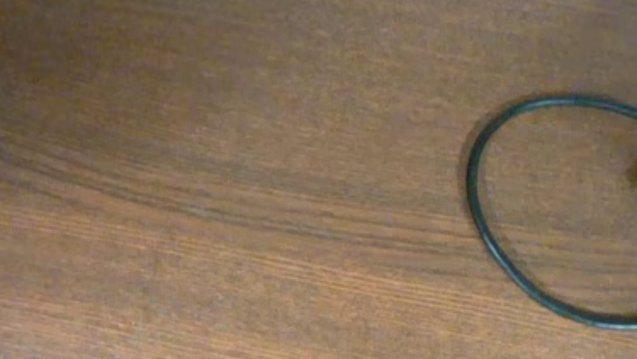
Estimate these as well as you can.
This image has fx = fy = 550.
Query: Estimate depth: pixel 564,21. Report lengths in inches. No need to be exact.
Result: It's 12 inches away.
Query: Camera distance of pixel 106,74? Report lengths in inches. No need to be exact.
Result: Looks like 14 inches.
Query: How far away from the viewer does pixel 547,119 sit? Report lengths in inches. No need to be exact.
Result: It's about 12 inches away.
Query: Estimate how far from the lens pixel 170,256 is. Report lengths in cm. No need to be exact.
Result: It's roughly 31 centimetres from the lens.
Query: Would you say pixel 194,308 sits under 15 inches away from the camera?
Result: yes
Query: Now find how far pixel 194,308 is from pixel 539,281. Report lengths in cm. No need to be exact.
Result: They're about 18 centimetres apart.
